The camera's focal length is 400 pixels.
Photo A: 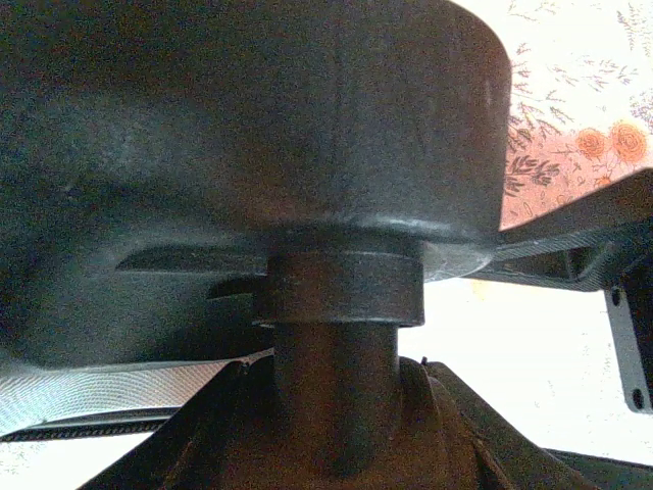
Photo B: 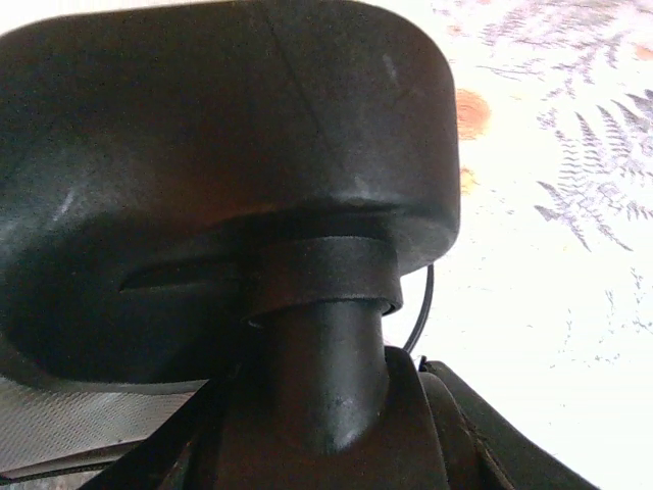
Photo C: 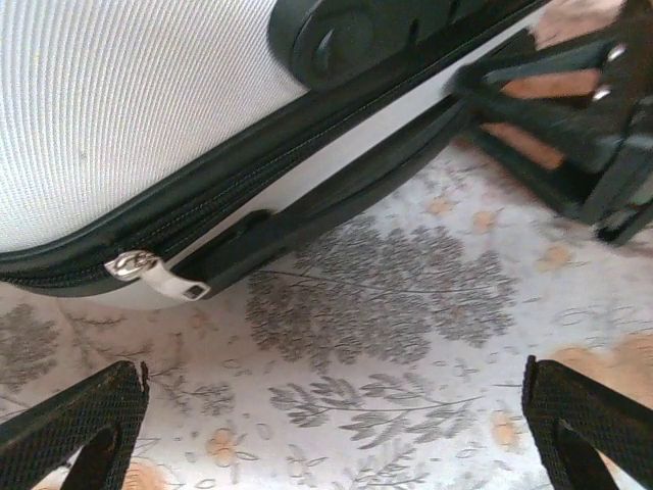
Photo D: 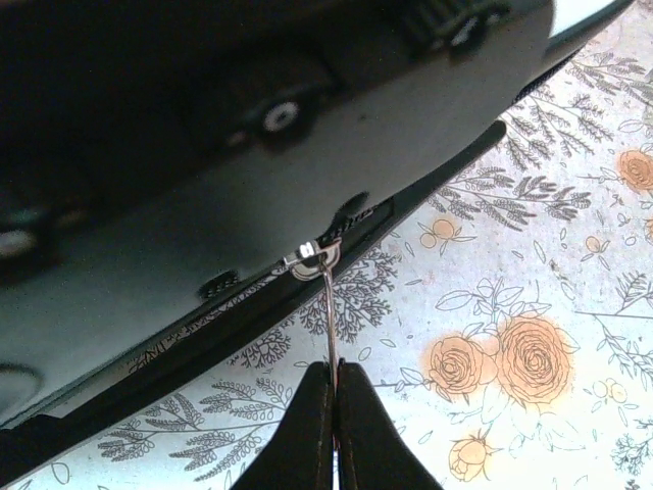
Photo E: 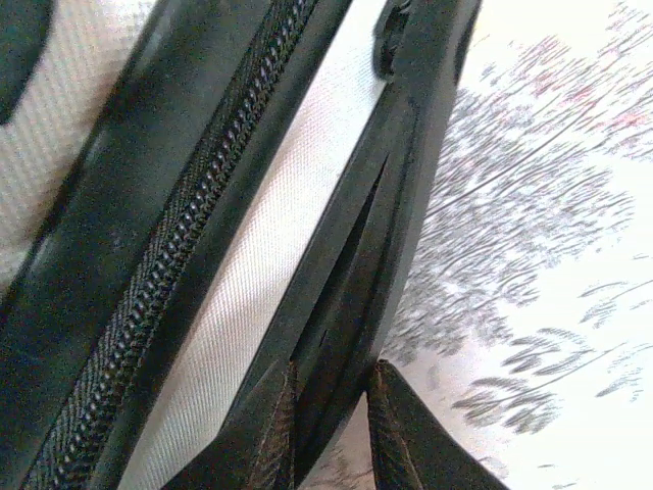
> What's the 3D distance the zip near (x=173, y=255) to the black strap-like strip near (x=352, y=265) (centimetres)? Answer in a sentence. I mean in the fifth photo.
A string stretched from the zip near (x=173, y=255) to the black strap-like strip near (x=352, y=265) would measure 4.0 centimetres.
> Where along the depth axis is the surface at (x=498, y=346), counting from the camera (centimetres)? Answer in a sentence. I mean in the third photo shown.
The distance from the camera to the surface at (x=498, y=346) is 21.7 centimetres.
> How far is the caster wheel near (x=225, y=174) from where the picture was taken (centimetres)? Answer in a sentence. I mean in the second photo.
From where the picture was taken, the caster wheel near (x=225, y=174) is about 5.3 centimetres away.
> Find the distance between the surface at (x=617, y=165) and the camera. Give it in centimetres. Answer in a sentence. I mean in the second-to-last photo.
From the lens, the surface at (x=617, y=165) is about 23.7 centimetres away.
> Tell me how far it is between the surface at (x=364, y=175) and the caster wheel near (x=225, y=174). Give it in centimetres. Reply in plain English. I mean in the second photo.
Straight-line distance, the surface at (x=364, y=175) to the caster wheel near (x=225, y=174): 1.9 centimetres.
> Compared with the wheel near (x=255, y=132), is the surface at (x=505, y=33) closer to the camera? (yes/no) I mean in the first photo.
No.
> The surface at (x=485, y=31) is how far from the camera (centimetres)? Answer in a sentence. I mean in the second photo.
As far as I can tell, the surface at (x=485, y=31) is 32.0 centimetres from the camera.
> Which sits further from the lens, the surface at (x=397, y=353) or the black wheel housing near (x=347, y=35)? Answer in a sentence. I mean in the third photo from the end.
Of the pair the black wheel housing near (x=347, y=35) and the surface at (x=397, y=353), the one farther out is the surface at (x=397, y=353).
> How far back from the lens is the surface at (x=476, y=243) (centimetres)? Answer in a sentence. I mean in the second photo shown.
The distance between the lens and the surface at (x=476, y=243) is 27.2 centimetres.
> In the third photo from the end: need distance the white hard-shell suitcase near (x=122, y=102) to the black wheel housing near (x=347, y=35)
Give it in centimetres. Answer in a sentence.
The actual distance between the white hard-shell suitcase near (x=122, y=102) and the black wheel housing near (x=347, y=35) is close to 5.7 centimetres.
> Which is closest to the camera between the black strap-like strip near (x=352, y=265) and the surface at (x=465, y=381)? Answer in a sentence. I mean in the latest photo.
Between the black strap-like strip near (x=352, y=265) and the surface at (x=465, y=381), the one more in the foreground is the black strap-like strip near (x=352, y=265).
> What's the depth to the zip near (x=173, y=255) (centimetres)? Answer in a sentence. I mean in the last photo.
The range from the camera to the zip near (x=173, y=255) is 8.8 centimetres.
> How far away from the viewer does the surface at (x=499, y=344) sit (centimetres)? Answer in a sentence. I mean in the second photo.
The picture puts the surface at (x=499, y=344) at a depth of 25.4 centimetres.
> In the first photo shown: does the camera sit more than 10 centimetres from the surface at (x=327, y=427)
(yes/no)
No.
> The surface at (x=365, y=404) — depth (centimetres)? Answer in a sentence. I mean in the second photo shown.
The z-distance from the camera to the surface at (x=365, y=404) is 6.6 centimetres.
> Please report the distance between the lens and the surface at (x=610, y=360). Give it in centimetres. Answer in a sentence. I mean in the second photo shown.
Looking through the camera, the surface at (x=610, y=360) is about 24.8 centimetres away.
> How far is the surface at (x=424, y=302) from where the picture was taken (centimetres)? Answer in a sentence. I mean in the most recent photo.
The distance from the camera to the surface at (x=424, y=302) is 14.7 centimetres.
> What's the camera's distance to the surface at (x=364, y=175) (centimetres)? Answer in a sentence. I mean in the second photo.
Seen from the camera, the surface at (x=364, y=175) lies at a depth of 5.5 centimetres.
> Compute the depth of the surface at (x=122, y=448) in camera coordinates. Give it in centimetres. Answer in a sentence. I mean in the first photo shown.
The camera's distance to the surface at (x=122, y=448) comes out to 22.5 centimetres.
